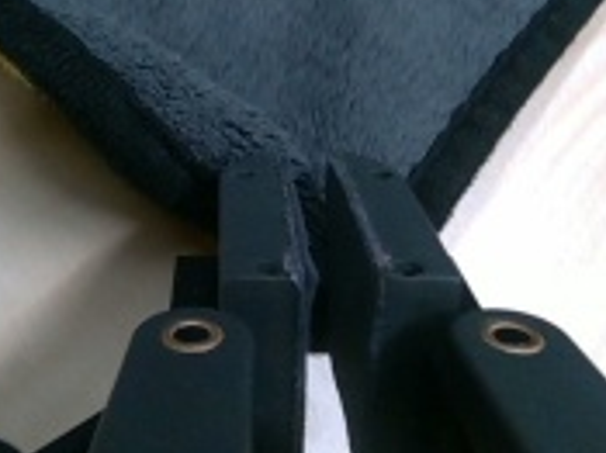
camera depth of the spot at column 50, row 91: 10 centimeters
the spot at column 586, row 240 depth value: 16 centimeters
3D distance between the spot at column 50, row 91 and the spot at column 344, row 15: 7 centimeters
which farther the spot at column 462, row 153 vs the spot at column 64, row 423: the spot at column 462, row 153
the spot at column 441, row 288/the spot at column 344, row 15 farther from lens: the spot at column 344, row 15
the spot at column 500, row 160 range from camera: 16 centimeters
